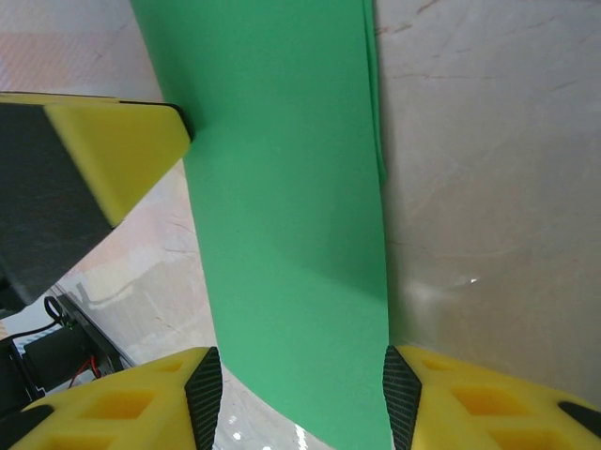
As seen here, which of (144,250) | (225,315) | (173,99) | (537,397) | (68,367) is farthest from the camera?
(68,367)

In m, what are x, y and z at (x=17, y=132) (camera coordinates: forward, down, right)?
(0.089, -0.023, -0.068)

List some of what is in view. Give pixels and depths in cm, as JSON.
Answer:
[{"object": "paper", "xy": [283, 187], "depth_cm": 11.3}]

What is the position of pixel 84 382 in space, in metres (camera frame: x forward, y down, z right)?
(0.454, 0.194, -0.262)

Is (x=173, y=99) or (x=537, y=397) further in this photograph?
(x=173, y=99)

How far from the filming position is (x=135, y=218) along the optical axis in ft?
0.707

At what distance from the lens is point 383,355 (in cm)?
10.9

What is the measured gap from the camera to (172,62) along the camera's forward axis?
13.2 centimetres

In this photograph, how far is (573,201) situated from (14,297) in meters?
0.138

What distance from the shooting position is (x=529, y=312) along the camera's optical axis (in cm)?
7.5

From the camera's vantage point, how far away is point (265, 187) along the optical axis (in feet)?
0.391

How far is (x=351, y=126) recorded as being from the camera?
89mm

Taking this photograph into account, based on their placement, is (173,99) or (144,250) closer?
(173,99)

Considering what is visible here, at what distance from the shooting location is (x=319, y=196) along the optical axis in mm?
104

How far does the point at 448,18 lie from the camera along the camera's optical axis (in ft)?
0.218

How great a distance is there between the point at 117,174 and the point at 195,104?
0.043 metres

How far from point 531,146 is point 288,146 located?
61 millimetres
